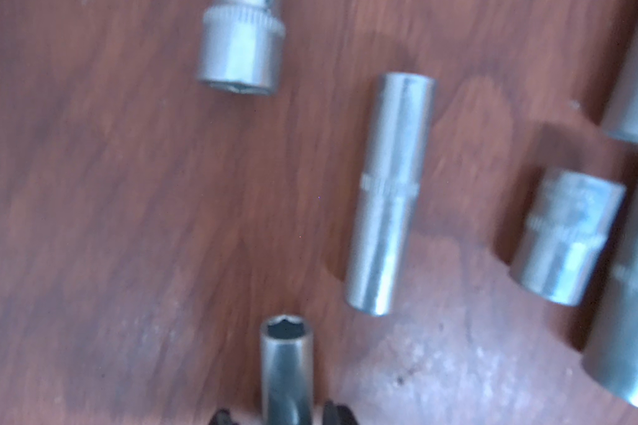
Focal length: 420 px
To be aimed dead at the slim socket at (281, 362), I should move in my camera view up.
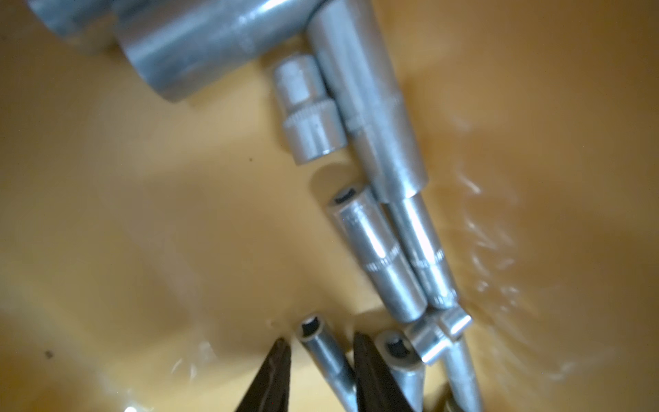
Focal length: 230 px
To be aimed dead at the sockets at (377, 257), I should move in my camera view up.
